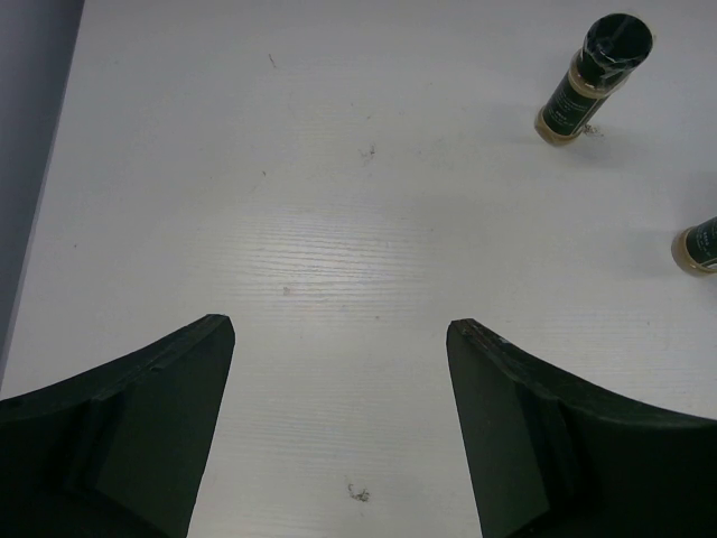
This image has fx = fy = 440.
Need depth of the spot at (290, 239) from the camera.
Around 14.2 inches.
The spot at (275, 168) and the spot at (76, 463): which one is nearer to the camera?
The spot at (76, 463).
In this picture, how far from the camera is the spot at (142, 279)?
Around 13.9 inches.
